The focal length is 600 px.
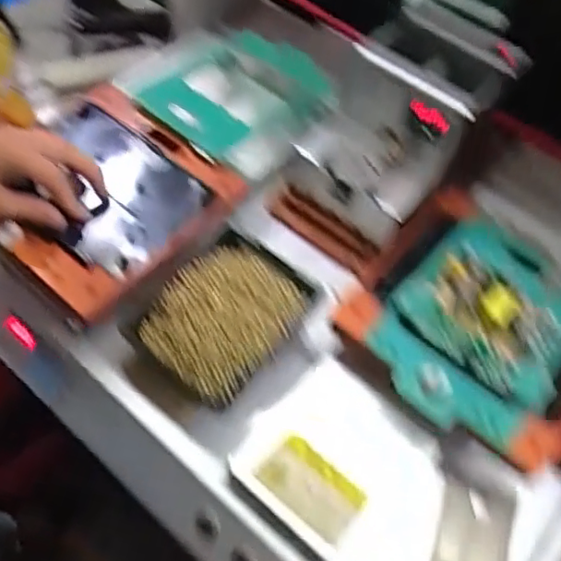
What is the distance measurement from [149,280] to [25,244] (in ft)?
0.35

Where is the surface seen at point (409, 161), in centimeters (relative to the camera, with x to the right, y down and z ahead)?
(12.1, -11.3, 56.5)

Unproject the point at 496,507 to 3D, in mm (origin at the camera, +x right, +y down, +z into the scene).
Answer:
(174, 182, 486)

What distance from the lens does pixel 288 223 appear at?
0.62 meters

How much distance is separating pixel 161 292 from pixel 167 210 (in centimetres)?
8.7

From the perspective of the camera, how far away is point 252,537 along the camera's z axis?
46.0 centimetres

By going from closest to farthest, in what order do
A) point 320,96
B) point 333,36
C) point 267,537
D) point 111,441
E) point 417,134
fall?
point 267,537
point 111,441
point 417,134
point 320,96
point 333,36

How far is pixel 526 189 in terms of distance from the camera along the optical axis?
0.72 meters

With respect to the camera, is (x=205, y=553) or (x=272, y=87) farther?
(x=272, y=87)

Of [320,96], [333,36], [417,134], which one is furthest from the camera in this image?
[333,36]

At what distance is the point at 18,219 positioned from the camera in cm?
49.7

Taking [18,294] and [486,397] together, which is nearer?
[486,397]

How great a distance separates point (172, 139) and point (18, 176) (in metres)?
0.15

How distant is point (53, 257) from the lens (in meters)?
0.50

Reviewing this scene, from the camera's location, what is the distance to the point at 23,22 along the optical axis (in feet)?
2.98

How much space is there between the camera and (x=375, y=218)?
1.849 feet

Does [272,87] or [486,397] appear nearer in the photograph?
[486,397]

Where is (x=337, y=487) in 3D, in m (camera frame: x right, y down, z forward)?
(0.043, 0.156, 0.454)

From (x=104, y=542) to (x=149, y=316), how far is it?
101.0 cm

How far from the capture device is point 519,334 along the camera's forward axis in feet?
1.58

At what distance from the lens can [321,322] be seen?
0.51 meters

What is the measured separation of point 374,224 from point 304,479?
0.800 ft

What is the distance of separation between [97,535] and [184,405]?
0.98 m
